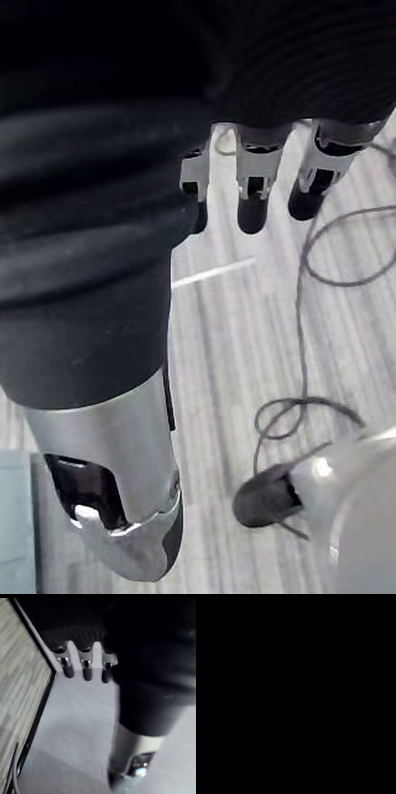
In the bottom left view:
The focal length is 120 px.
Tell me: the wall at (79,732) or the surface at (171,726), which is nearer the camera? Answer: It looks like the surface at (171,726) is nearer.
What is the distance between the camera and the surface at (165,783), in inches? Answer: I'd say 22.6 in.
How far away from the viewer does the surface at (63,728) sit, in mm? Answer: It's 811 mm away.
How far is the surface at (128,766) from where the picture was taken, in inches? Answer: The surface at (128,766) sits about 3.7 in away.
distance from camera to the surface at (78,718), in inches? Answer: I'd estimate 33.2 in.
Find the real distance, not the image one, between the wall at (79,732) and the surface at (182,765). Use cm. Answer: ~59.6 cm
